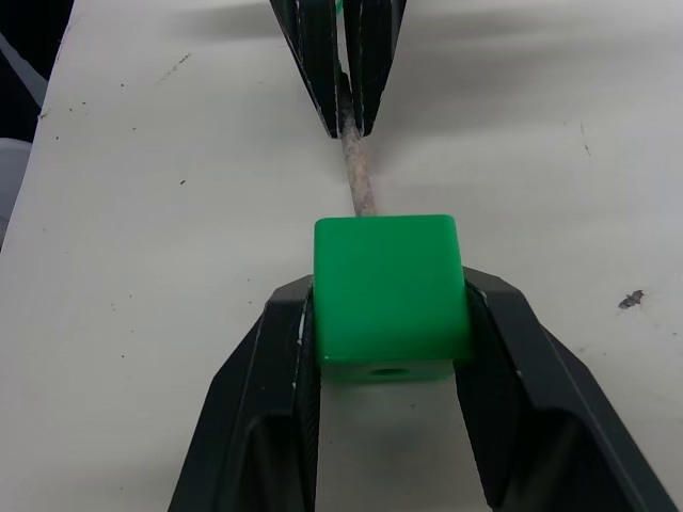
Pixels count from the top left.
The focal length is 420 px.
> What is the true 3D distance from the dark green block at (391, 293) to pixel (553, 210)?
2.5 in
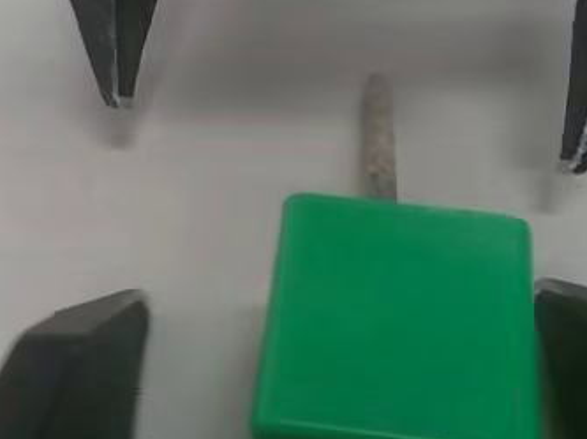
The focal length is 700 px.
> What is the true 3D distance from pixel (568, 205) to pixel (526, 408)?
2.2 in
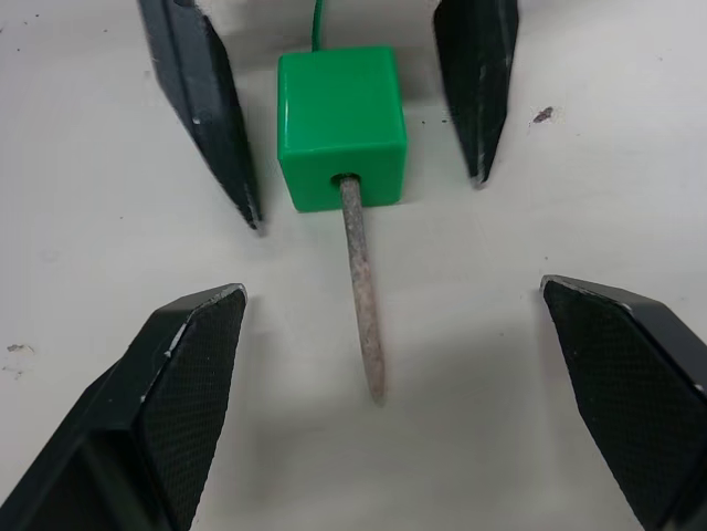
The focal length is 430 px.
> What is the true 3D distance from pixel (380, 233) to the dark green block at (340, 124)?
1.3 in
